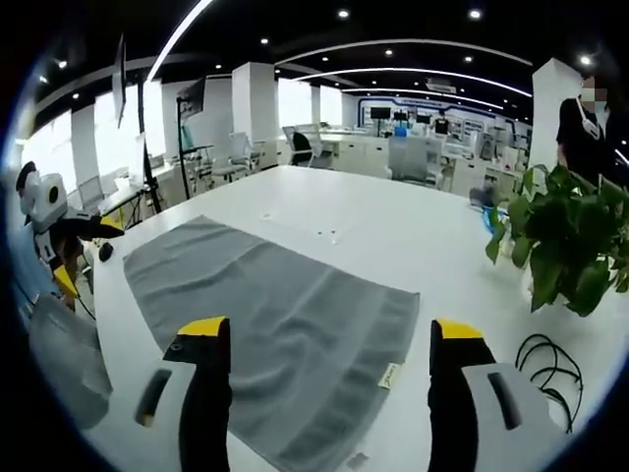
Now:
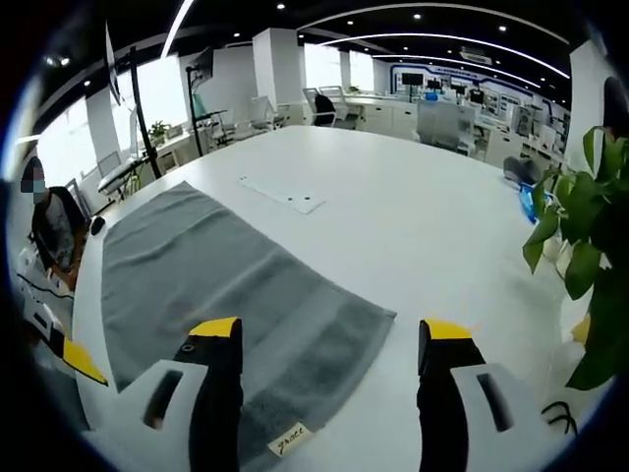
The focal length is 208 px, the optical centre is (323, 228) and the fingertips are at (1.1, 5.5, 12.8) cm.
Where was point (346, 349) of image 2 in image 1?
[398, 317]
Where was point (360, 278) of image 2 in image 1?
[391, 279]
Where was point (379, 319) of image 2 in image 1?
[411, 298]
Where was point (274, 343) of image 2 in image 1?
[355, 324]
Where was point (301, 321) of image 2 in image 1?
[367, 307]
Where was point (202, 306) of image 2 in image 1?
[290, 312]
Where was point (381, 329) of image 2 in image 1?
[414, 303]
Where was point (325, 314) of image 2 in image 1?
[379, 300]
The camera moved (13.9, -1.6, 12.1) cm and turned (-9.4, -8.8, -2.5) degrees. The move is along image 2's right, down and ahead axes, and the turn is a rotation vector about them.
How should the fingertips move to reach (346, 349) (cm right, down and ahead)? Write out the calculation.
In image 1: (398, 317)
Lens distortion: too large to triangulate
Estimated depth ≈ 17.3 cm
Right of the camera ≈ 2.2 cm
Down from the camera ≈ 11.5 cm
From the fingertips = (right, down, depth) − fingertips = (2.2, 11.5, 17.3) − (1.1, 5.5, 12.8) = (1.1, 6.0, 4.5) cm
Is that point where the fingertips would close? no
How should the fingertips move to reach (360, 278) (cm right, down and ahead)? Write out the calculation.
In image 1: (391, 279)
Lens distortion: too large to triangulate
Estimated depth ≈ 24.1 cm
Right of the camera ≈ 4.4 cm
Down from the camera ≈ 6.0 cm
From the fingertips = (right, down, depth) − fingertips = (4.4, 6.0, 24.1) − (1.1, 5.5, 12.8) = (3.3, 0.5, 11.3) cm
Is that point where the fingertips would close? no
